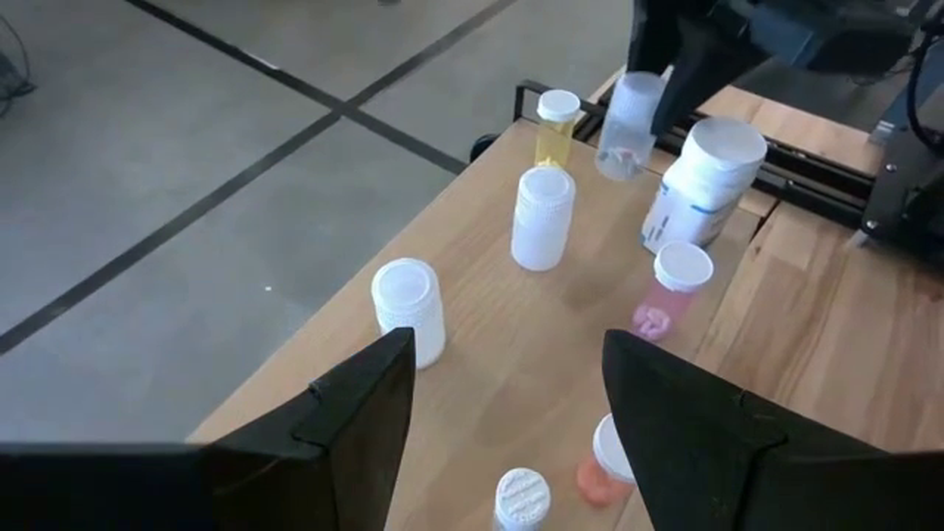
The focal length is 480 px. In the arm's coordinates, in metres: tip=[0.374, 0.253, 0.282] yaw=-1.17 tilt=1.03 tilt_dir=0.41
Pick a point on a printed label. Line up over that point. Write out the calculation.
Printed label: at (680, 217)
Going straight down, the gripper lands at: (504, 503)
Error right in the image ≈ 0.106 m
Error up in the image ≈ 0.140 m
Image right, in the arm's axes = (cos(yaw), sin(yaw)) = (cos(-1.17), sin(-1.17)) = (0.390, -0.921)
Image up, in the arm's axes = (-sin(yaw), cos(yaw)) = (0.921, 0.390)
Move = error right × image right + error up × image up = 0.106 × (0.390, -0.921) + 0.140 × (0.921, 0.390) = (0.170, -0.043) m
New position = tip + move = (0.374, 0.253) + (0.170, -0.043) = (0.544, 0.210) m
Distance to move = √(0.170² + (-0.043)²) = 0.175 m
Lined up already (within 0.02 m)? 0.175 ≥ 0.02, so no
